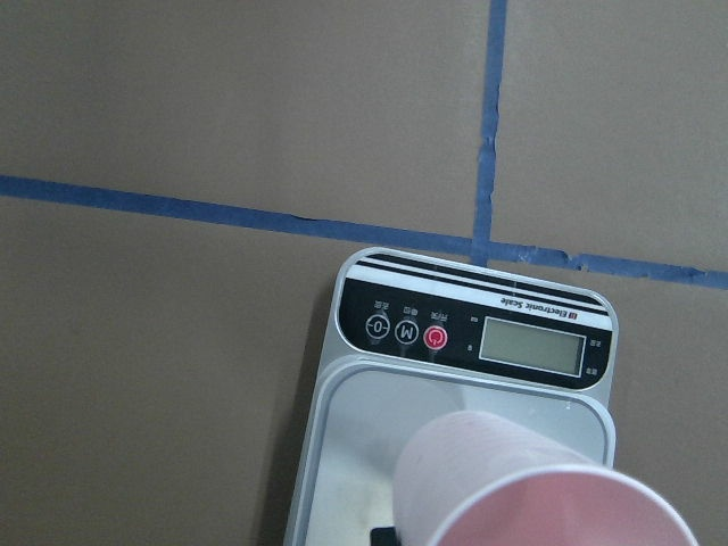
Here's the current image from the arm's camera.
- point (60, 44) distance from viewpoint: 0.267 meters
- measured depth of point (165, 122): 0.271 meters
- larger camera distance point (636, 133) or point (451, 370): point (636, 133)
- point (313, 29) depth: 0.286 meters
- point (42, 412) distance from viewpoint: 0.253 meters
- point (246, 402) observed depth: 0.266 meters
